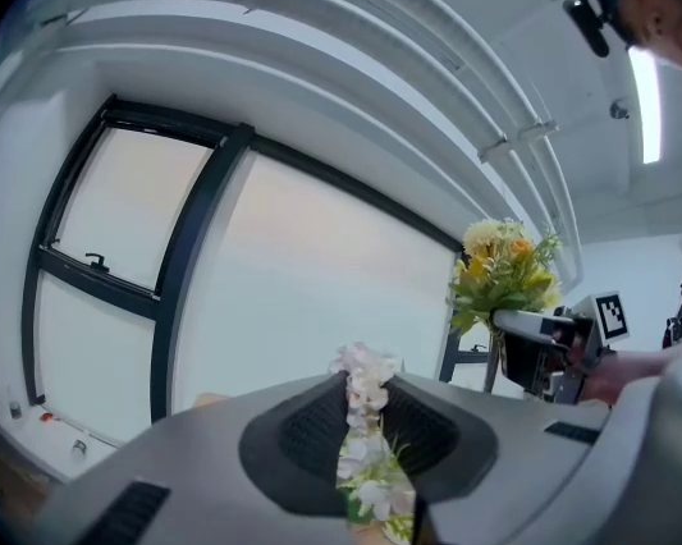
Tell me the distance from the viewpoint to pixel (219,250). Give it in mm. Tell me briefly.
793mm or so.
Tell me the distance from the viewpoint to pixel (282,319). Give it in mm. Tell me briefly.
872mm or so.
Tell me the distance from the viewpoint to pixel (275,218). Give it in mm. Tell me briefly.
898mm or so.
Tell me the distance from the viewpoint to pixel (337,230). Give it in mm. Tell me briefly.
1015mm or so.
Tell me the distance from the viewpoint to pixel (288,111). Give it in mm. Tell me briefly.
665mm or so.
